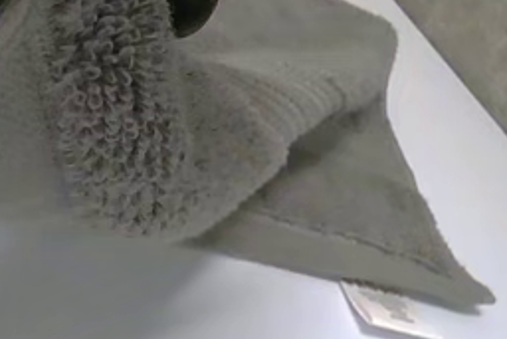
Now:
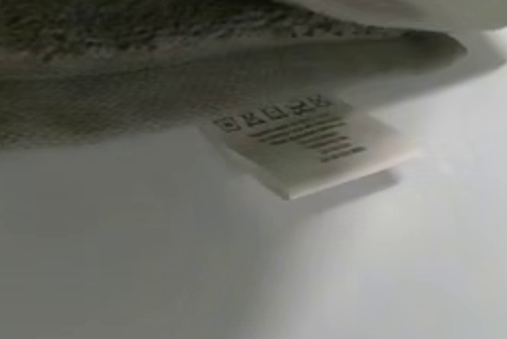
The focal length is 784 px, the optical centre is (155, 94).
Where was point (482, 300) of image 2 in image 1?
out of view
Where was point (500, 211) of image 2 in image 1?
out of view
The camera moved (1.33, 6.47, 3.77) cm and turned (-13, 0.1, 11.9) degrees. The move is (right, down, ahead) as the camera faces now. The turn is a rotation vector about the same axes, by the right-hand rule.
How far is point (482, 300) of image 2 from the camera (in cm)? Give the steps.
Same point in image 1: out of view, so can't triangulate
Depth by eye: about 17.8 cm
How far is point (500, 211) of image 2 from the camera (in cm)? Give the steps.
Same point in image 1: out of view, so can't triangulate
Depth by eye: about 20.2 cm
